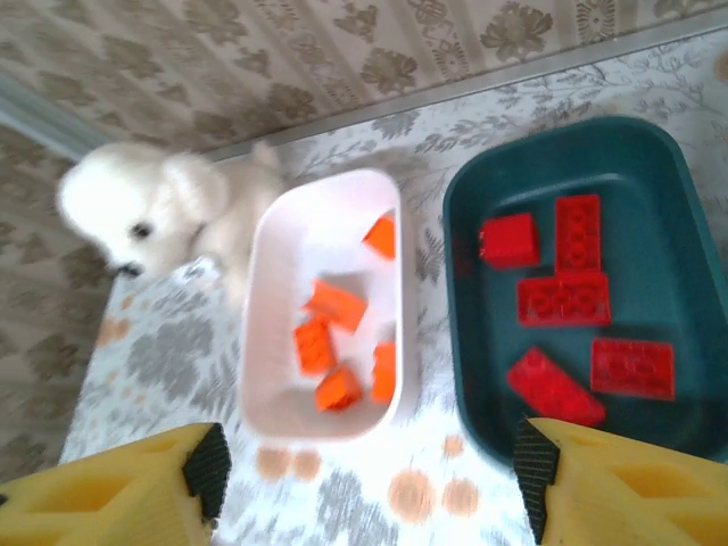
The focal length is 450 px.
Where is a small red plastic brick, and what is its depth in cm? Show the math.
Pixel: (628, 366)
Edges: (631, 395), (636, 340)
Apparent span = sqrt((636 - 631)^2 + (395 - 340)^2) = 55 px
Real span ≈ 3.7 cm
Distance = focal length * real span / apparent span = 450 * 3.7 / 55 = 30.3 cm
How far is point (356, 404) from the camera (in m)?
0.404
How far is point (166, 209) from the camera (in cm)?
38.1
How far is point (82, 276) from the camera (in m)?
0.692
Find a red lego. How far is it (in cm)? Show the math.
Pixel: (509, 238)
Edges: (481, 243), (537, 239)
Apparent span = sqrt((537 - 481)^2 + (243 - 239)^2) = 56 px
Real span ≈ 4.3 cm
Distance = focal length * real span / apparent span = 450 * 4.3 / 56 = 34.6 cm
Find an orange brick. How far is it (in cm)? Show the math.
Pixel: (339, 389)
Edges: (318, 404), (356, 378)
Apparent span = sqrt((356 - 318)^2 + (404 - 378)^2) = 46 px
Real span ≈ 4.1 cm
Distance = focal length * real span / apparent span = 450 * 4.1 / 46 = 40.1 cm
